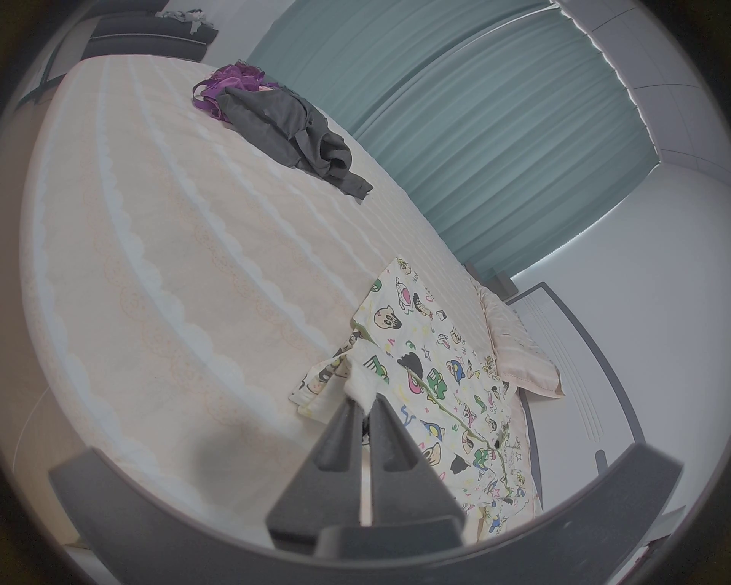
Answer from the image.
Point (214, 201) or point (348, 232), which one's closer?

Point (214, 201).

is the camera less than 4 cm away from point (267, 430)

No.

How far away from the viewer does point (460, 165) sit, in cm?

122.1 cm.

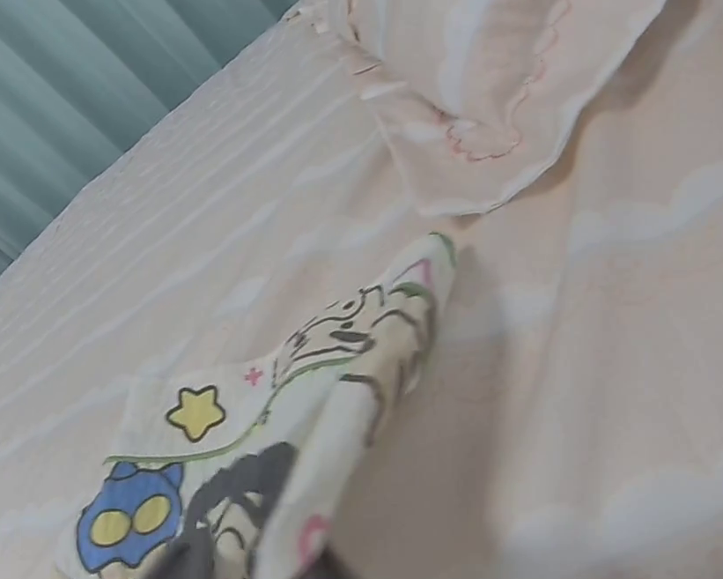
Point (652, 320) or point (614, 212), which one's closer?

Point (652, 320).

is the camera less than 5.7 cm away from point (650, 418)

No.

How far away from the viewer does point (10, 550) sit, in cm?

18.8 cm.

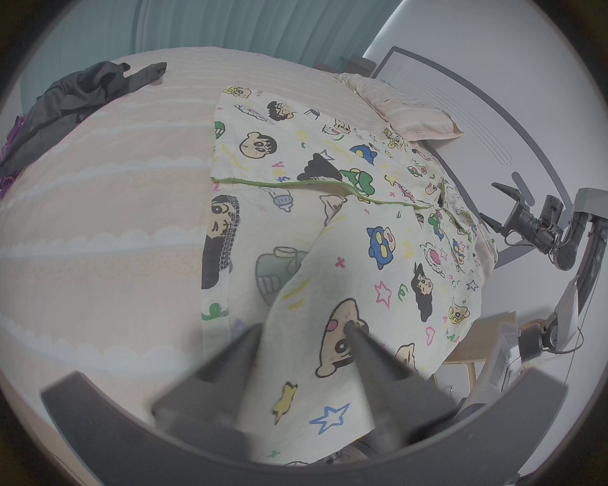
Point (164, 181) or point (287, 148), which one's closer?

Point (164, 181).

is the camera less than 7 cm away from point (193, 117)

No.

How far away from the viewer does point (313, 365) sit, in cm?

8.6 cm.

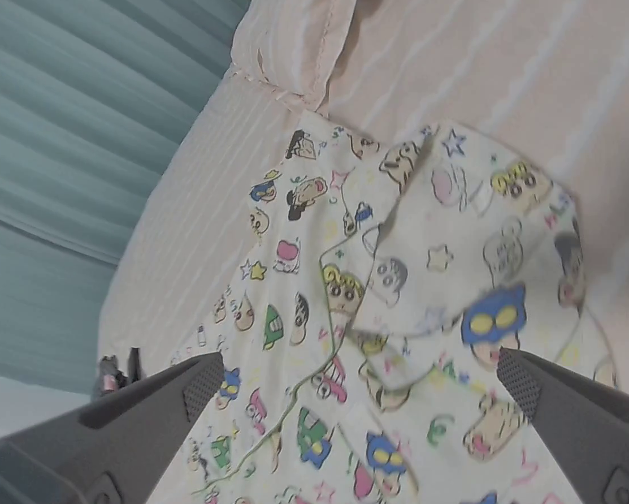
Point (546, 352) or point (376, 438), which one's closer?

Point (546, 352).

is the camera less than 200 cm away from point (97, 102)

Yes.

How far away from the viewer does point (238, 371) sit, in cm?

36.4 cm.

